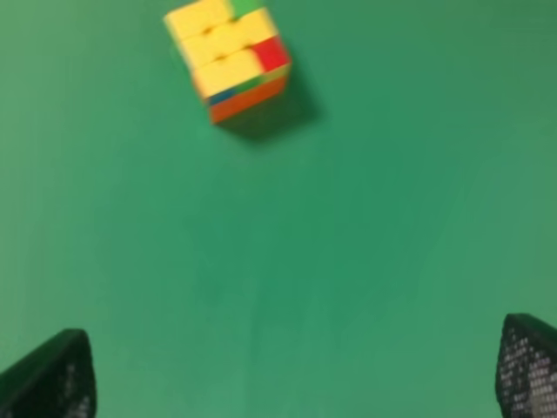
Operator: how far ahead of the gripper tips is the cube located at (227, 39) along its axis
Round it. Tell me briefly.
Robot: Approximately 9 inches.
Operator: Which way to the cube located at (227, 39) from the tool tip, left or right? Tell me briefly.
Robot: Looks like left.
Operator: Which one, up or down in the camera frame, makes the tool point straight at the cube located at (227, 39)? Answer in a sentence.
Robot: It's up.
